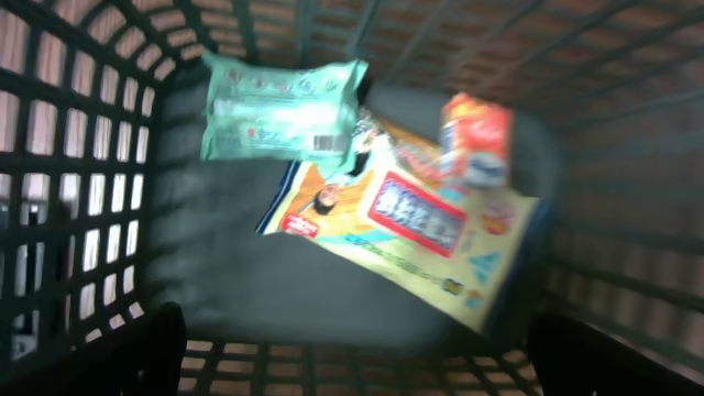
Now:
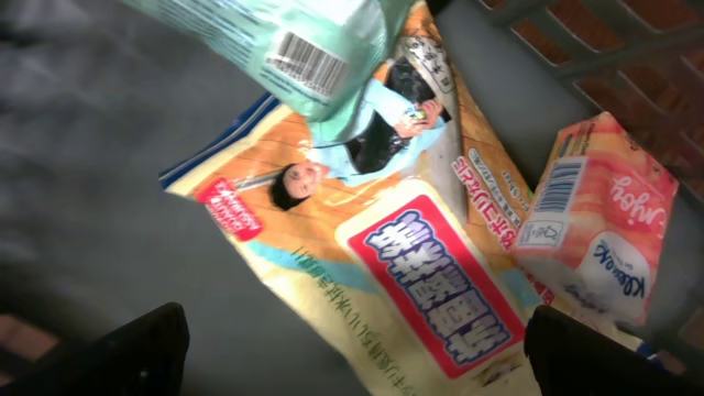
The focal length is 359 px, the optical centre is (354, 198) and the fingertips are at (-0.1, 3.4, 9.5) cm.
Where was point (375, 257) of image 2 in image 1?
[383, 217]
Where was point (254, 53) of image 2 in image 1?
[303, 150]
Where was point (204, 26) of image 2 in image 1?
[274, 151]
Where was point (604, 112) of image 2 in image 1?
[460, 92]
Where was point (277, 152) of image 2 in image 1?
[311, 189]
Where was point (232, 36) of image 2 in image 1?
[290, 149]
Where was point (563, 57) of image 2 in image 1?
[434, 74]
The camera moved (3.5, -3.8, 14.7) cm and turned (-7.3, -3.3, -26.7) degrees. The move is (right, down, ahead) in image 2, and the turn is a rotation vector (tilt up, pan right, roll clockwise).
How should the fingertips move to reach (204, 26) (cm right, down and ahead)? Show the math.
Match in image 1: (274, 151)
Lens distortion: small
Corrected for the turn = (274, 151) rotated by (7.3, 3.3, 26.7) degrees = (333, 78)
Parallax in x = 333 − 204 = 129 px
Pixels from centre = 333 − 354 = -21 px
Depth = (focal length × move right − pixels from centre × move ahead) / parallax = (359 × 3.5 − (-21) × 14.7) / 129 = (1256.5 − (-308.7)) / 129 = 1565.2 / 129 = 12.1 cm
Right of the camera = (x − centre x) × depth / focal length = (204 − 354) × 12.1 / 359 = -5.1 cm
Down from the camera = (y − centre y) × depth / focal length = (26 − 198) × 12.1 / 359 = -5.8 cm
From the fingertips = (right, down, depth) − fingertips = (-5.1, -5.8, 12.1) − (-0.1, 3.4, 9.5) = (-5.0, -9.2, 2.6) cm
Between the fingers? no
